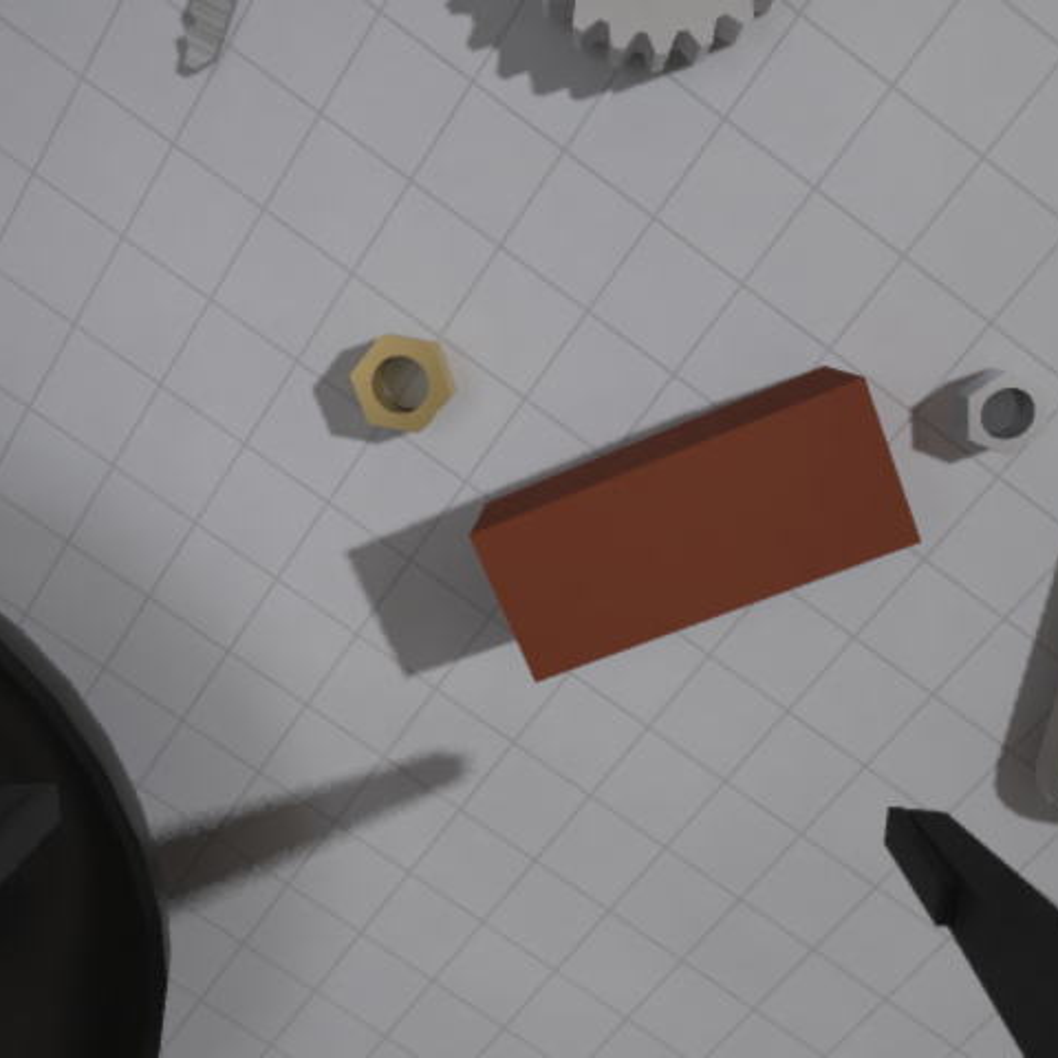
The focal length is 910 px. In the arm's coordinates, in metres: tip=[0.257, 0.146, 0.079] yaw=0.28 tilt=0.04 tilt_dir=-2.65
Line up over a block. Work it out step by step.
Block: pixel (695, 521)
Where the gripper would land: (507, 636)
Error right in the picture ≈ 0.033 m
Error up in the picture ≈ 0.031 m
Picture right, in the arm's axes = (cos(yaw), sin(yaw)) = (cos(0.28), sin(0.28)) = (0.961, 0.276)
Picture up, in the arm's axes = (-sin(yaw), cos(yaw)) = (-0.276, 0.961)
Move = error right · picture right + error up · picture up = 0.033 · (0.961, 0.276) + 0.031 · (-0.276, 0.961) = (0.023, 0.039) m
New position = tip + move = (0.257, 0.146) + (0.023, 0.039) = (0.280, 0.185) m
Distance to move = √(0.023² + 0.039²) = 0.045 m
Lined up to begin with (within 0.02 m)? 0.045 ≥ 0.02, so no
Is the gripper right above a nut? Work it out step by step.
Nut: pixel (378, 395)
Where the gripper would land: (507, 636)
Error right in the picture ≈ -0.023 m
Error up in the picture ≈ 0.048 m
Picture right, in the arm's axes = (cos(yaw), sin(yaw)) = (cos(0.28), sin(0.28)) = (0.961, 0.276)
Picture up, in the arm's axes = (-sin(yaw), cos(yaw)) = (-0.276, 0.961)
Move = error right · picture right + error up · picture up = -0.023 · (0.961, 0.276) + 0.048 · (-0.276, 0.961) = (-0.035, 0.040) m
New position = tip + move = (0.257, 0.146) + (-0.035, 0.040) = (0.222, 0.186) m
Distance to move = √((-0.035)² + 0.040²) = 0.053 m
Lined up (within 0.02 m)? 0.053 ≥ 0.02, so no
